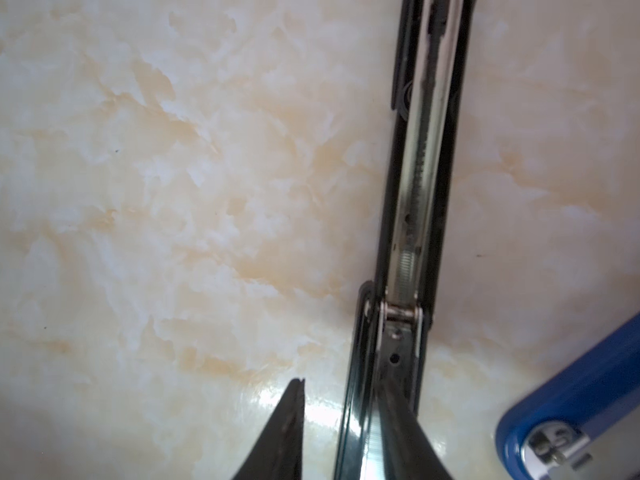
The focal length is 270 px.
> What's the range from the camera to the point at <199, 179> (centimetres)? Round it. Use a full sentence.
Measured from the camera, the point at <199, 179> is 14 centimeters away.
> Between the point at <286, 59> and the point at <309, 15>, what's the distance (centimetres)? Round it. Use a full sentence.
The point at <309, 15> lies at a distance from the point at <286, 59> of about 2 centimeters.
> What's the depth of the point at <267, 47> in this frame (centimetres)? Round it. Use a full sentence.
The distance from the camera to the point at <267, 47> is 13 centimeters.
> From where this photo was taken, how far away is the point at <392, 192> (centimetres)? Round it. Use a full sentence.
The point at <392, 192> has a depth from the camera of 12 centimeters.
